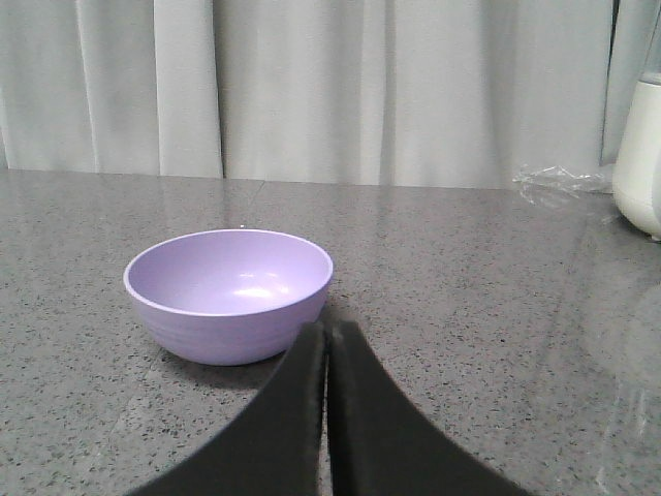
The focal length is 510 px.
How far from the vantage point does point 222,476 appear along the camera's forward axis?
6.1 centimetres

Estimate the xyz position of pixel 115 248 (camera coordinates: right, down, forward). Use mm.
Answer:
(-211, 15, 509)

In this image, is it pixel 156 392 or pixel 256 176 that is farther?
pixel 256 176

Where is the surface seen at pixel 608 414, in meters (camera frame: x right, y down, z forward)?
(0.161, 0.105, 0.300)

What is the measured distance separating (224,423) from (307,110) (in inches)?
21.36

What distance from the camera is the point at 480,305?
421mm

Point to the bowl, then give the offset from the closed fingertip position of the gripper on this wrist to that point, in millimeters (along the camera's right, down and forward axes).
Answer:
(228, 293), offset (-75, 15, 263)

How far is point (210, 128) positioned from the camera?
0.74m

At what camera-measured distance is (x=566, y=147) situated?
75.8 centimetres

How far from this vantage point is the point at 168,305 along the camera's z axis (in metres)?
0.35

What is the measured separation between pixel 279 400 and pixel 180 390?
24.8 cm

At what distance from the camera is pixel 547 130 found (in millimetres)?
756

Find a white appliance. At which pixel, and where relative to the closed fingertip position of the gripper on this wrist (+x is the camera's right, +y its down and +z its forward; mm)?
(640, 155), offset (329, -113, 429)

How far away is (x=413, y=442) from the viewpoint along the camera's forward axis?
7.1cm

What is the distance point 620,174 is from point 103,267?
1.851 ft

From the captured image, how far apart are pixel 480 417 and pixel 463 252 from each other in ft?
0.83

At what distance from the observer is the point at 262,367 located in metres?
0.33

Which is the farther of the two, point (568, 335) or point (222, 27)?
point (222, 27)

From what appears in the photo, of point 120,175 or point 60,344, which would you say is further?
point 120,175
